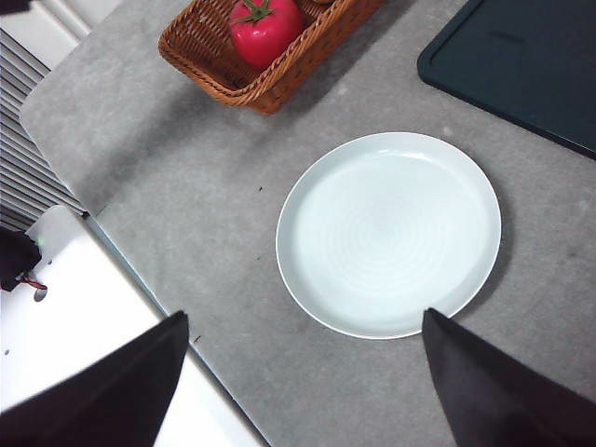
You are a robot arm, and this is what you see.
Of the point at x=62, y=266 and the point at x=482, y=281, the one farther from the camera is the point at x=62, y=266.
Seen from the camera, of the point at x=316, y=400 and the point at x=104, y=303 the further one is the point at x=104, y=303.
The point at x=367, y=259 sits 14.0 inches from the camera.
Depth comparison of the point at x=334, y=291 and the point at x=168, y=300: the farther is the point at x=168, y=300.
